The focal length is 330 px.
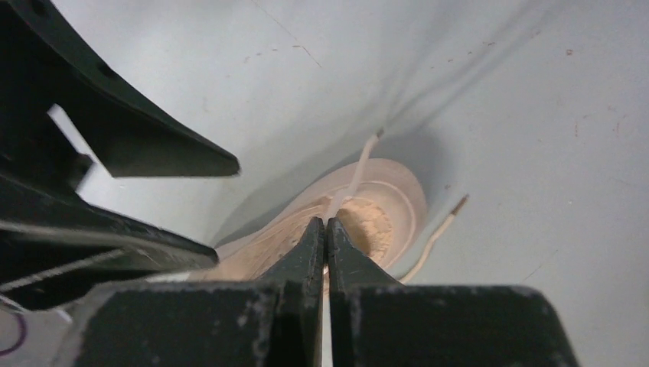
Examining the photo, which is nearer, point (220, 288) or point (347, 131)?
point (220, 288)

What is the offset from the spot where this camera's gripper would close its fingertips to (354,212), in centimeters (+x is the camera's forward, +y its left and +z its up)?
(11.4, -2.3, -0.5)

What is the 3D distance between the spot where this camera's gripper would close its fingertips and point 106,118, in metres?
0.122

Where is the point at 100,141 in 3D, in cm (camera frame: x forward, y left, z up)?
(17.4, 12.1, 2.3)

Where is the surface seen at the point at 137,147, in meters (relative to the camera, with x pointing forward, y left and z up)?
(0.178, 0.103, 0.020)

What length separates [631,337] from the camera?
0.956 ft

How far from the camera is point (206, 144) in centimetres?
17.8

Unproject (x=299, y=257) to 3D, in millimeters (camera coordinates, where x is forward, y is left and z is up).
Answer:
(96, 8, -21)

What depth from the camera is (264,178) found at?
1.047ft

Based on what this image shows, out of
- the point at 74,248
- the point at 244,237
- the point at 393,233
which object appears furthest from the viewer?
the point at 244,237

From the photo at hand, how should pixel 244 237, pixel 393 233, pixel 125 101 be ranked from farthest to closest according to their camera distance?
pixel 244 237
pixel 393 233
pixel 125 101

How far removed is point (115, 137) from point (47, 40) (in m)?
0.051

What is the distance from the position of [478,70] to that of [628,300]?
23.9 centimetres

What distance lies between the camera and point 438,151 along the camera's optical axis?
0.283 m

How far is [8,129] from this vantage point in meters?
0.136

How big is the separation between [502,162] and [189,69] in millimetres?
291

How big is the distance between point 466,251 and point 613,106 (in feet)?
0.526

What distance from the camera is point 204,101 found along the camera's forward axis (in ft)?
1.020

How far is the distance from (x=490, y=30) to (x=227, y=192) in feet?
0.889

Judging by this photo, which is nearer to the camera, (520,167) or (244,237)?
(520,167)

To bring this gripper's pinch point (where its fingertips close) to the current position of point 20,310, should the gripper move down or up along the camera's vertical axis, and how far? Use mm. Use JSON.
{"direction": "down", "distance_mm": 35}

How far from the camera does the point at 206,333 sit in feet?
0.104

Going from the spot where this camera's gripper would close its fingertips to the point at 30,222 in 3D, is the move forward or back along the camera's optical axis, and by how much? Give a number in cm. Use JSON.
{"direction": "back", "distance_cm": 3.9}

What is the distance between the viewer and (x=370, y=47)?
0.893 feet

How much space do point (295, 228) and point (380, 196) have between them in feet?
0.233

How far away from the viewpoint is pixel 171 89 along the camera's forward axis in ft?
1.031

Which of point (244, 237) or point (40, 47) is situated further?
point (244, 237)
